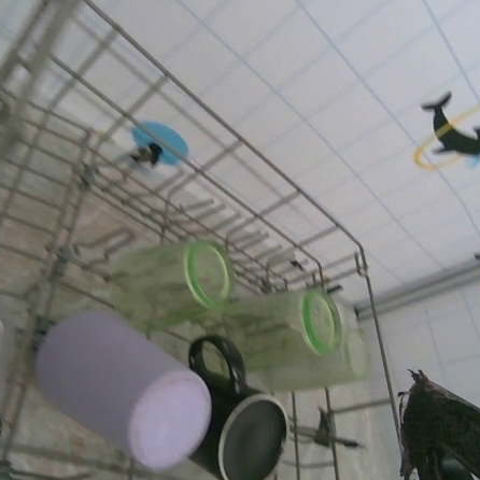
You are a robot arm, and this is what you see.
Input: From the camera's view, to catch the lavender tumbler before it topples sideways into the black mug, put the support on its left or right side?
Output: right
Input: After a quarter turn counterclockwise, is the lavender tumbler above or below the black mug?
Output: below
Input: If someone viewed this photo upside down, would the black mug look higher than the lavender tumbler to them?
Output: yes
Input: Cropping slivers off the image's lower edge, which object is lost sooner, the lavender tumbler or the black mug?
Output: the black mug
